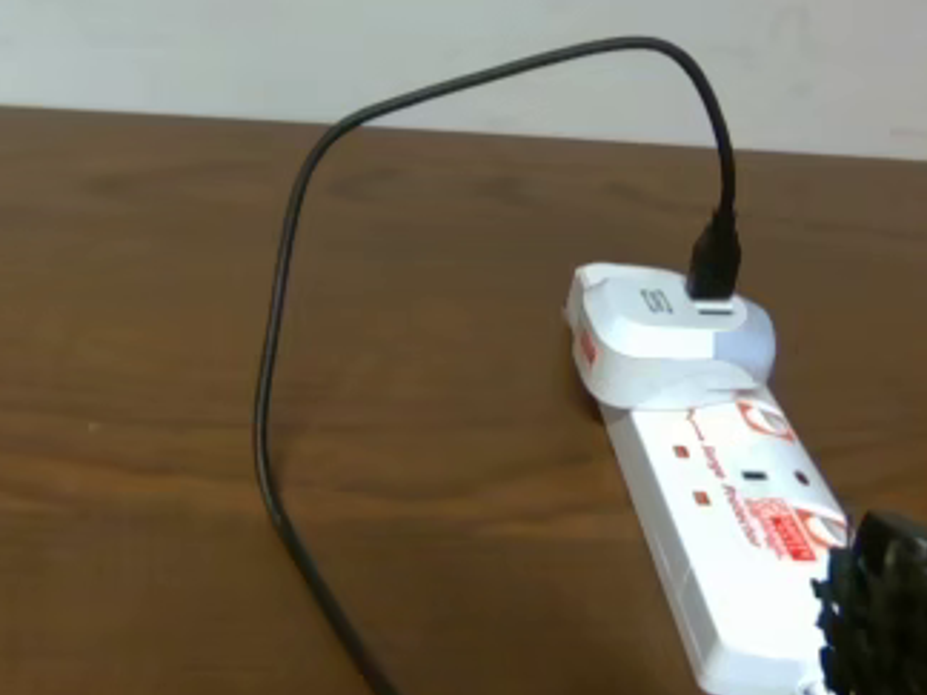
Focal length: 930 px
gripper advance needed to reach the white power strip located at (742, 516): 16.8 cm.
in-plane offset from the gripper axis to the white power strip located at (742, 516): 12.4 cm right, 12.6 cm down.
